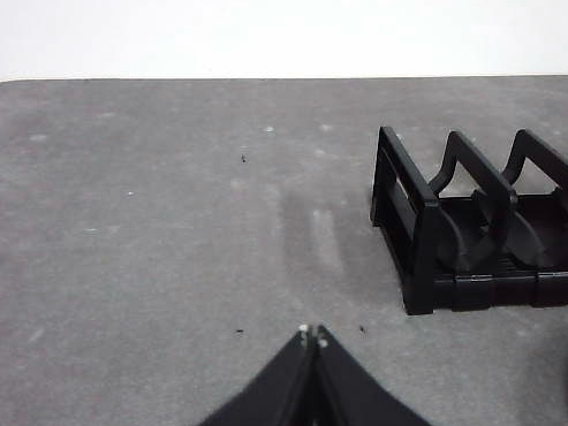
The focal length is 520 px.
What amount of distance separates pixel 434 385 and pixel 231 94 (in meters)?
0.508

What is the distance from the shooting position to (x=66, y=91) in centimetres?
69.5

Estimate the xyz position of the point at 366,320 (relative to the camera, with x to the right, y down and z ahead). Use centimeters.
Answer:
(5.0, 6.5, 31.2)

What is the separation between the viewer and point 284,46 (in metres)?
0.746

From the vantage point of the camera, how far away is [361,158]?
0.521 meters

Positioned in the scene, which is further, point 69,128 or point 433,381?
point 69,128

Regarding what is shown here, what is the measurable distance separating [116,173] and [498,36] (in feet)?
1.895

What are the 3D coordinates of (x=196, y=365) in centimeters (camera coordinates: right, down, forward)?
(-4.7, 8.2, 28.0)

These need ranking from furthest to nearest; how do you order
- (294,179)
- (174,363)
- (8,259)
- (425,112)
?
(425,112) > (294,179) > (8,259) > (174,363)

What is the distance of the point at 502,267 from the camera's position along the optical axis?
0.330 meters

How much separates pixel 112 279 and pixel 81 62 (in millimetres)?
489

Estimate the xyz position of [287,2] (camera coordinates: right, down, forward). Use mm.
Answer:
(5, -282, 720)

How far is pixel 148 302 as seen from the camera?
12.87 inches

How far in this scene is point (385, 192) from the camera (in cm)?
38.7

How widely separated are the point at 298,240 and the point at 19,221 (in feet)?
0.701

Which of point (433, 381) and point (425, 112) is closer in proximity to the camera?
point (433, 381)

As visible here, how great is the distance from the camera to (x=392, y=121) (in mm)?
614

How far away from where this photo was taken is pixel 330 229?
0.403 meters

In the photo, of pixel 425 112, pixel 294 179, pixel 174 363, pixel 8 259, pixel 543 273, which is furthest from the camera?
pixel 425 112

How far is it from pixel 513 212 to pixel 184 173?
0.297 metres

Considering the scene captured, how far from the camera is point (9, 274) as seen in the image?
1.154ft

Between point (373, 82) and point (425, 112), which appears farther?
point (373, 82)

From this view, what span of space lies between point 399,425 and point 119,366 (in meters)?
0.231
